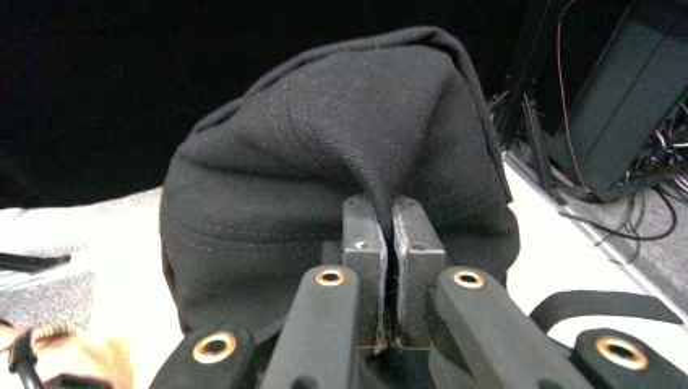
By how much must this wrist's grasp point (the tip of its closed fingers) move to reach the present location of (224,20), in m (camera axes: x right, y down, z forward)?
(-0.317, -0.467, 0.802)

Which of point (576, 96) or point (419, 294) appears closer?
point (419, 294)

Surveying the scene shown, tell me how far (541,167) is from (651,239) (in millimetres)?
460

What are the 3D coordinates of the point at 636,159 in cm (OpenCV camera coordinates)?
(105.8, -12.9, 125.5)

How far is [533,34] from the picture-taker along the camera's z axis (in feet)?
4.109

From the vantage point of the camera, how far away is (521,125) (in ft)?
5.045

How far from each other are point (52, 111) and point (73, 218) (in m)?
0.489

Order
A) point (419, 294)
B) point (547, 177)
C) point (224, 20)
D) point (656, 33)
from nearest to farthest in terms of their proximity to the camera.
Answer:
1. point (419, 294)
2. point (224, 20)
3. point (656, 33)
4. point (547, 177)

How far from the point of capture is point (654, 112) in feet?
3.659

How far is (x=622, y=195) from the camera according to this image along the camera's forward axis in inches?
53.64

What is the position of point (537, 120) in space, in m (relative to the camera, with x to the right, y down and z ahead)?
(0.809, -0.310, 1.451)

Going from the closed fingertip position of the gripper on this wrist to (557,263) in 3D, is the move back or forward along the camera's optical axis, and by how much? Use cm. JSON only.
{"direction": "forward", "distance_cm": 31.9}

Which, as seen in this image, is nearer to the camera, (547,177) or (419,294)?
(419,294)

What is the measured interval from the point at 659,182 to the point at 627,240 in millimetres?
334

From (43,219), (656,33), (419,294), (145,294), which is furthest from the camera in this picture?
(43,219)

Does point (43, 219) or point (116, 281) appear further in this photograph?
point (43, 219)

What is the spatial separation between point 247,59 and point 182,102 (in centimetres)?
23.0

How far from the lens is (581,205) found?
1437 millimetres

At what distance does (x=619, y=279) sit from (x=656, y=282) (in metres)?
1.098

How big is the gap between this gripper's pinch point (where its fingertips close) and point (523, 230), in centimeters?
42.6

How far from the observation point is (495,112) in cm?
148.9

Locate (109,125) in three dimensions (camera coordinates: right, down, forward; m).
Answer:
(-0.661, -0.199, 0.991)

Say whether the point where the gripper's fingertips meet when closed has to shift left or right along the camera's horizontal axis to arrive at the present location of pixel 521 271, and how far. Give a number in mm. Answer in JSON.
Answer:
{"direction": "right", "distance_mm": 208}

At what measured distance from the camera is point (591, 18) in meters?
1.177

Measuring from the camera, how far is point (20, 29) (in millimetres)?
779

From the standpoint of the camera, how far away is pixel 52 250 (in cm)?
116.6

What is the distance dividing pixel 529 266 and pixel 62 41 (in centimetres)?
106.7
